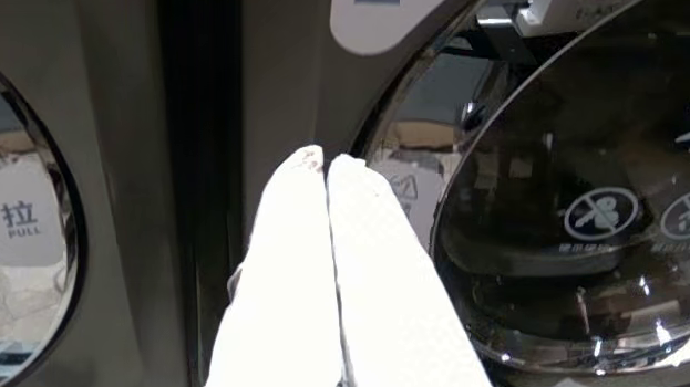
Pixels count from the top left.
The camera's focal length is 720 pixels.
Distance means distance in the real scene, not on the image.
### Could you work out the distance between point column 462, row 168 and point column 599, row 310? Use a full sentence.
The segment joining point column 462, row 168 and point column 599, row 310 has a length of 23.0 cm.

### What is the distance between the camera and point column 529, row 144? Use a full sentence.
The z-distance from the camera to point column 529, row 144 is 50.6 cm.

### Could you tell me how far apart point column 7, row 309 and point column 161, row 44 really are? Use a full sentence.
The segment joining point column 7, row 309 and point column 161, row 44 has a length of 25.4 cm.

